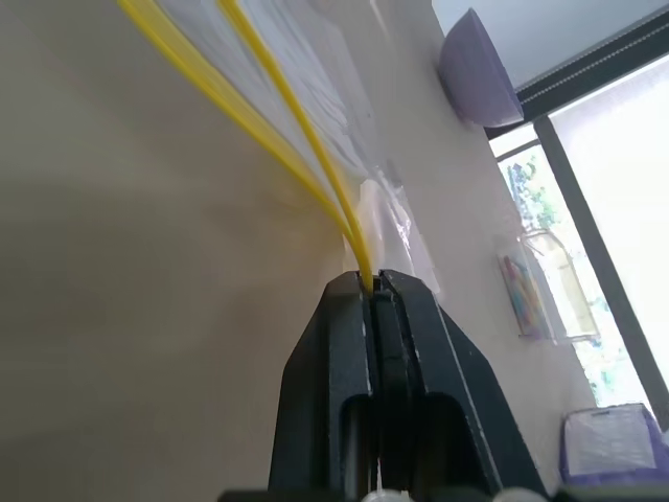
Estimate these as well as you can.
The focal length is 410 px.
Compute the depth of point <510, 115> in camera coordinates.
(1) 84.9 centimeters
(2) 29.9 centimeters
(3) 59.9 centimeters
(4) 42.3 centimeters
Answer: 4
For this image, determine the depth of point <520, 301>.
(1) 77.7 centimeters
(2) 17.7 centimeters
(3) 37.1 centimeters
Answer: 3
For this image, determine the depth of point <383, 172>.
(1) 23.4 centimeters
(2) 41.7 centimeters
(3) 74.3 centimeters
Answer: 1
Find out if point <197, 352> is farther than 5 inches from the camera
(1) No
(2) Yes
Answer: 1
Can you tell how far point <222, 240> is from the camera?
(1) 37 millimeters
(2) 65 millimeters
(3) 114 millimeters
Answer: 3
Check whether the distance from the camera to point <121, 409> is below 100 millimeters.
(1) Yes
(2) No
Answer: 1
